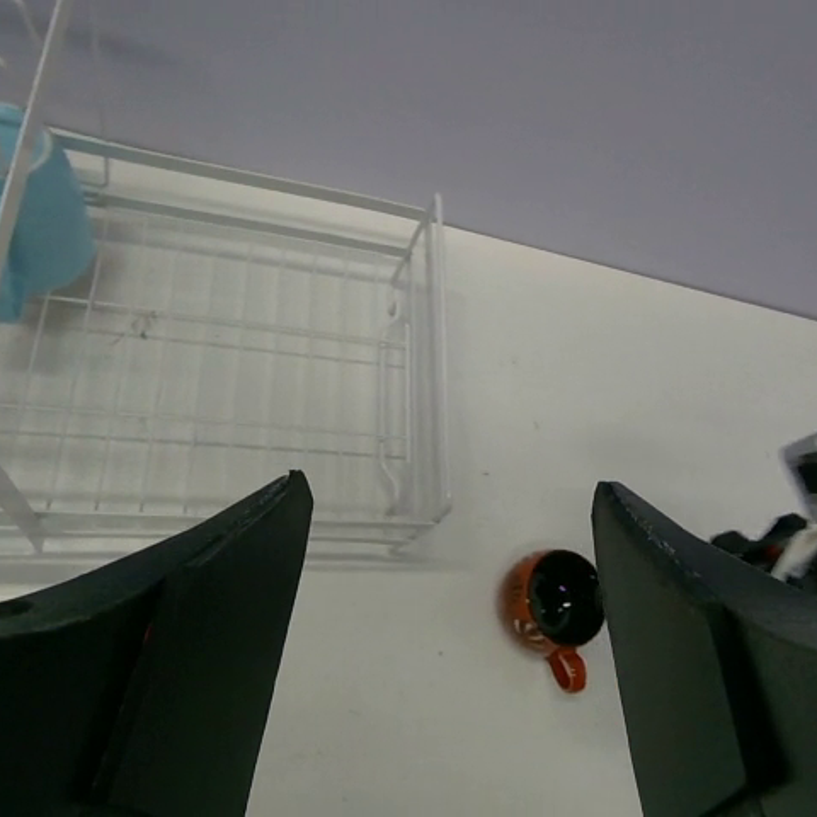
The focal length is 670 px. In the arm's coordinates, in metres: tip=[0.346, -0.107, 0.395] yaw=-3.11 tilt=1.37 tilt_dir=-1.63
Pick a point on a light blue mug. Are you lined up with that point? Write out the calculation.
Light blue mug: at (53, 247)
Spot straight below the gripper: (246, 662)
Error right in the image ~ -0.174 m
Error up in the image ~ 0.239 m
Image right, in the arm's axes = (cos(yaw), sin(yaw)) = (cos(-3.11), sin(-3.11)) = (-1.000, -0.032)
Image up, in the arm's axes = (-sin(yaw), cos(yaw)) = (0.032, -1.000)
Move = error right * image right + error up * image up = -0.174 * (-1.000, -0.032) + 0.239 * (0.032, -1.000) = (0.182, -0.233) m
New position = tip + move = (0.346, -0.107) + (0.182, -0.233) = (0.528, -0.340) m
Distance to move = sqrt(0.182**2 + (-0.233)**2) = 0.296 m
Lined up (within 0.02 m)? 0.296 >= 0.02, so no
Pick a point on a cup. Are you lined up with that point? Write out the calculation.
Cup: at (548, 603)
Spot straight below the gripper: (246, 662)
Error right in the image ~ 0.224 m
Error up in the image ~ 0.056 m
Image right, in the arm's axes = (cos(yaw), sin(yaw)) = (cos(-3.11), sin(-3.11)) = (-1.000, -0.032)
Image up, in the arm's axes = (-sin(yaw), cos(yaw)) = (0.032, -1.000)
Move = error right * image right + error up * image up = 0.224 * (-1.000, -0.032) + 0.056 * (0.032, -1.000) = (-0.222, -0.063) m
New position = tip + move = (0.346, -0.107) + (-0.222, -0.063) = (0.124, -0.170) m
Distance to move = sqrt((-0.222)**2 + (-0.063)**2) = 0.231 m
Lined up (within 0.02 m)? 0.231 >= 0.02, so no
